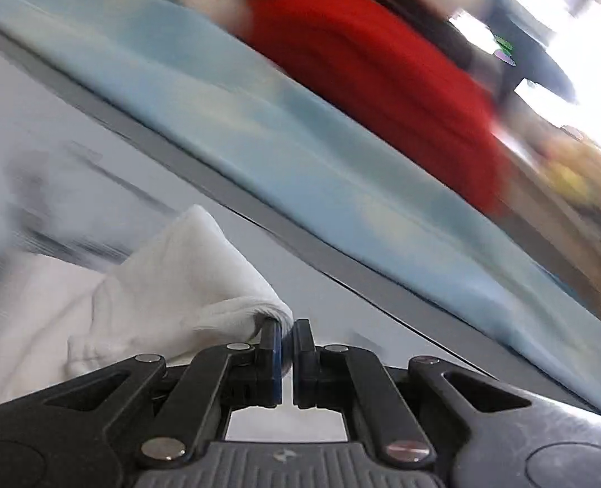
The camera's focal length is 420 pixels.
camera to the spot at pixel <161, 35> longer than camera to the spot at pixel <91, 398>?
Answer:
yes
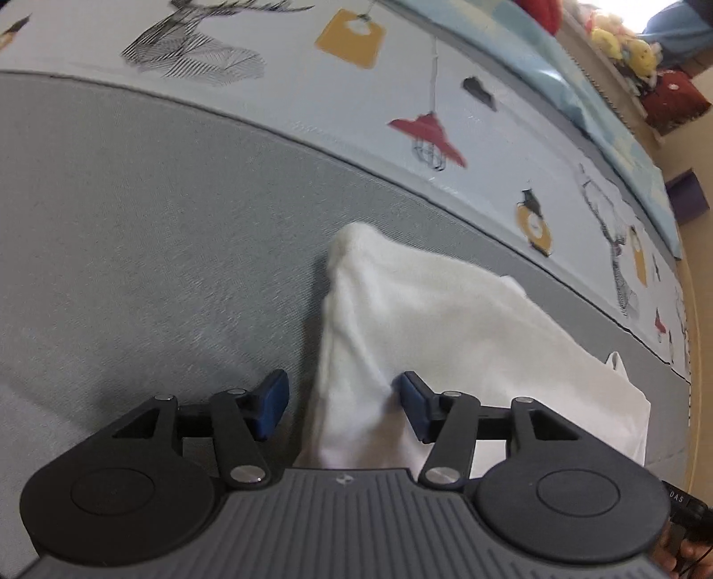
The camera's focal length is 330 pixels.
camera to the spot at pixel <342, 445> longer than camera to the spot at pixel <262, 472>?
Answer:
yes
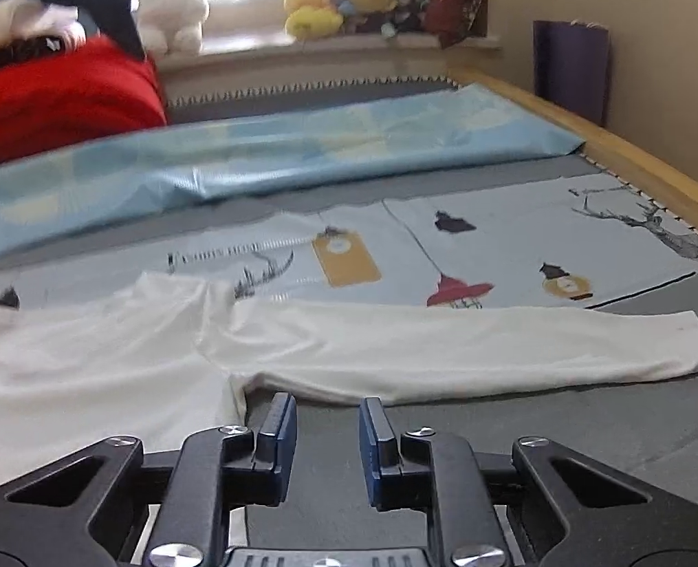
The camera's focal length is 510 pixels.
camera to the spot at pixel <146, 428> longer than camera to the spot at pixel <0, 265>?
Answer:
no
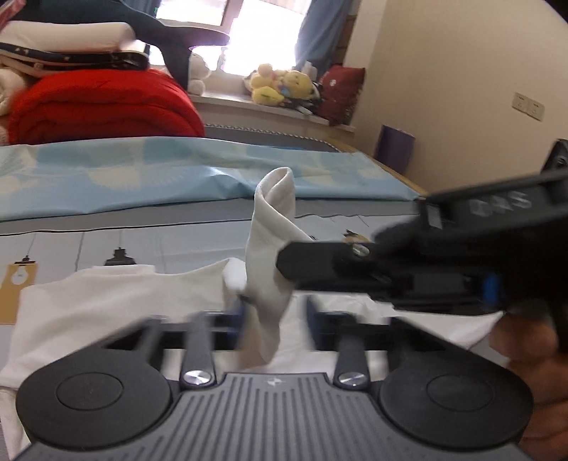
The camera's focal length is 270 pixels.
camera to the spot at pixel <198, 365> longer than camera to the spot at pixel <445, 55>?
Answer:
no
